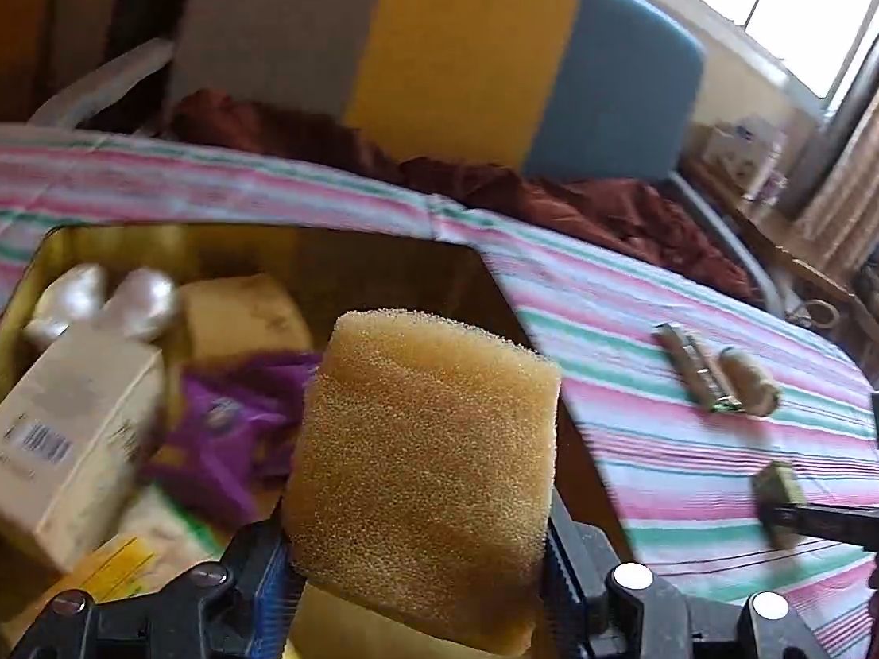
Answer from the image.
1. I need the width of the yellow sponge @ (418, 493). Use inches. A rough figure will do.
Something like 2 in.
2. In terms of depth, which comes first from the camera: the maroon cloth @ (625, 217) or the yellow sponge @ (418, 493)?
The closer one is the yellow sponge.
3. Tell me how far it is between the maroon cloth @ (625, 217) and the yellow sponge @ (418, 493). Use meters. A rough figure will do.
It's about 0.66 m.
